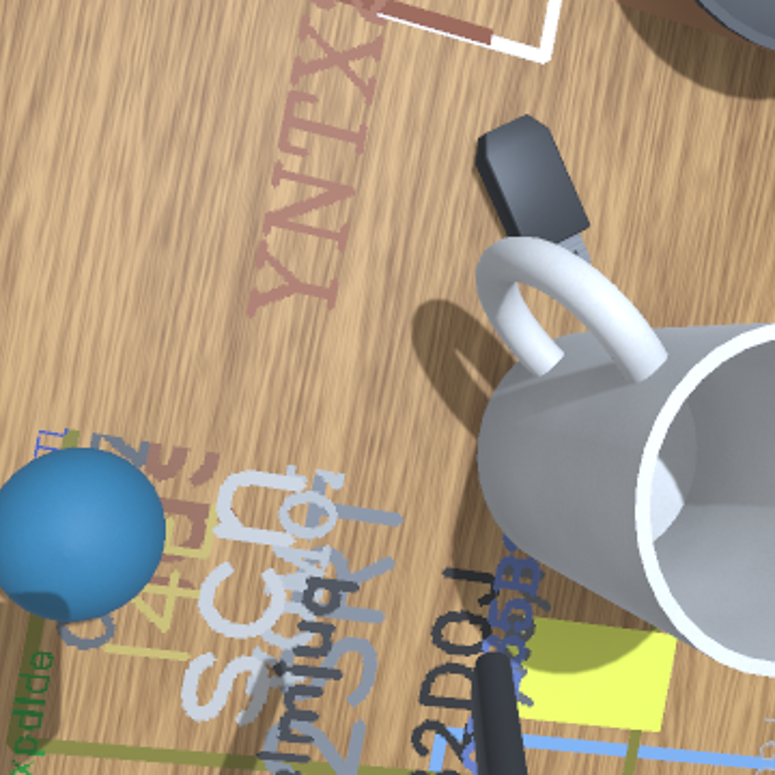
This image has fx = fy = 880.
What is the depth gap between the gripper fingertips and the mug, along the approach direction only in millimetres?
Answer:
107 millimeters from the fingertips.
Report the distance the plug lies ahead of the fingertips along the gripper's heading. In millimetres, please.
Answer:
Still 150 millimeters.
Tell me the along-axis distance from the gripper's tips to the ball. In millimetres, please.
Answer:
The ball is 58 millimeters ahead.
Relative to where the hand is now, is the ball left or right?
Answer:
The ball? left.
